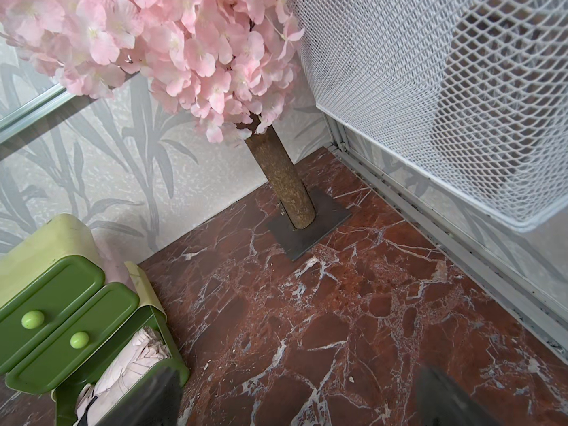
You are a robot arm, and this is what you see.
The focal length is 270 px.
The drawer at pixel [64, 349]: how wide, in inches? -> 2.8 in
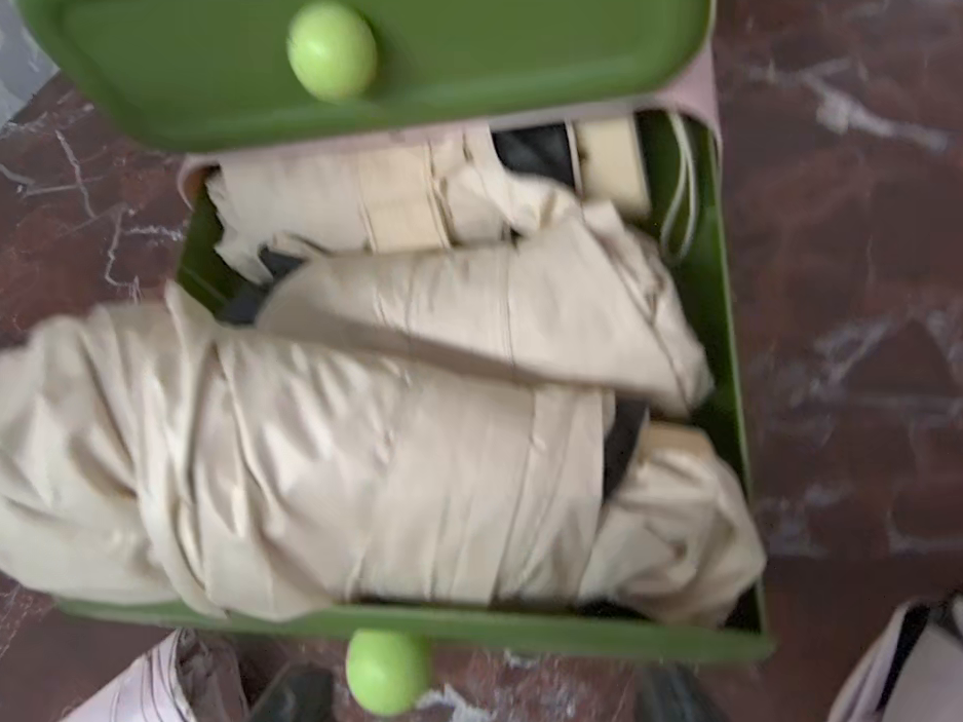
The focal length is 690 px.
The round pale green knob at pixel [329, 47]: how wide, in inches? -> 0.9 in
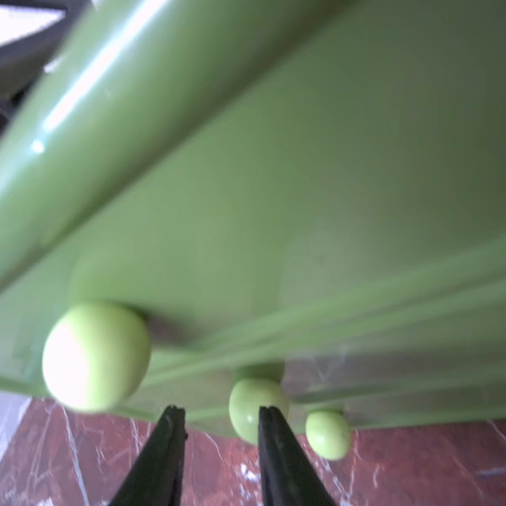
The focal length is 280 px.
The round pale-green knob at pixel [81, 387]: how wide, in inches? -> 0.9 in
